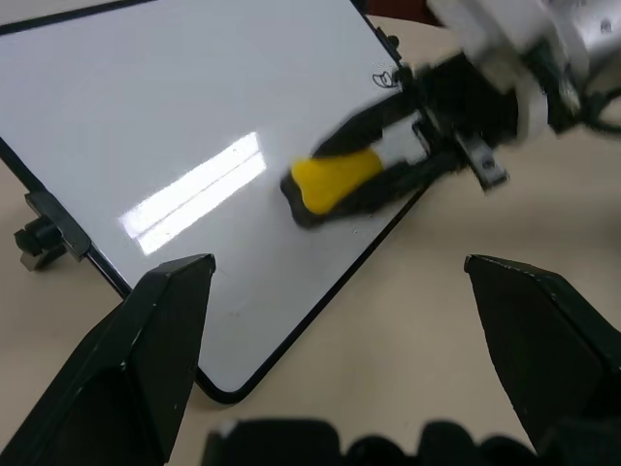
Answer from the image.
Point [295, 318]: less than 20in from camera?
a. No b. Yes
b
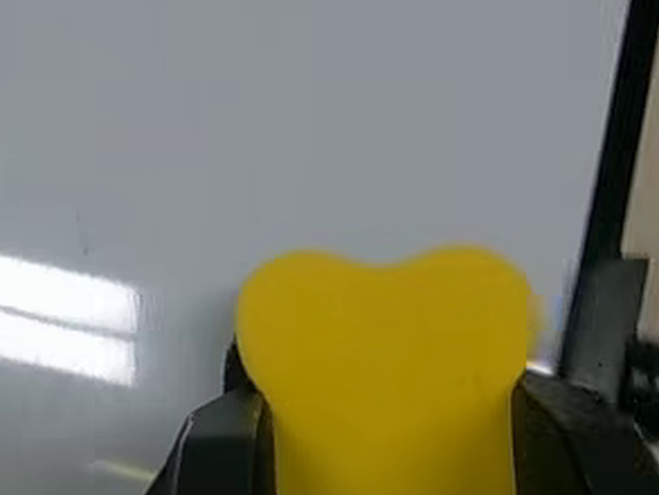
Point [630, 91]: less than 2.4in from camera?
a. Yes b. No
b
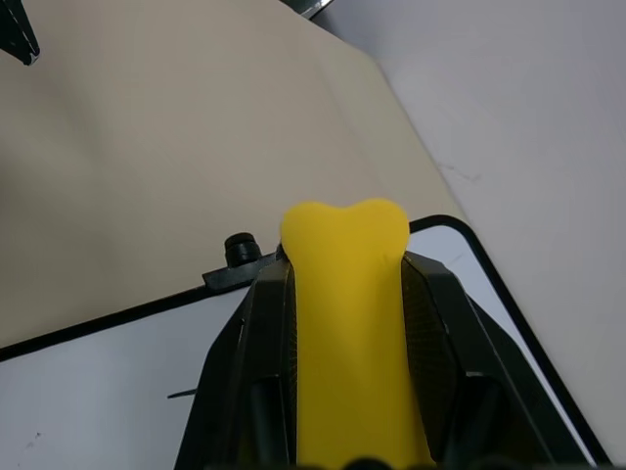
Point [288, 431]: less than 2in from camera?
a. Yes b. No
b
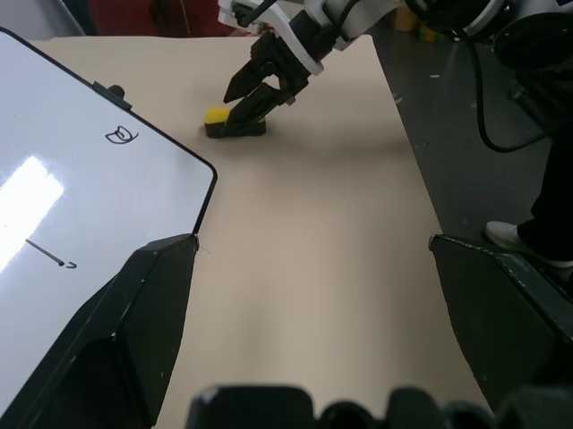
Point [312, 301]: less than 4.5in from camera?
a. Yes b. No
b
